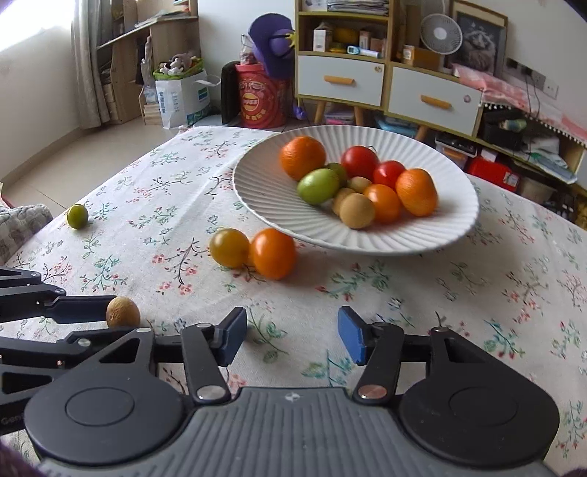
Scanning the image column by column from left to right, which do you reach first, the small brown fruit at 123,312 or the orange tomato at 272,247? the small brown fruit
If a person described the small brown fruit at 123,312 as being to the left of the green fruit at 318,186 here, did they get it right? yes
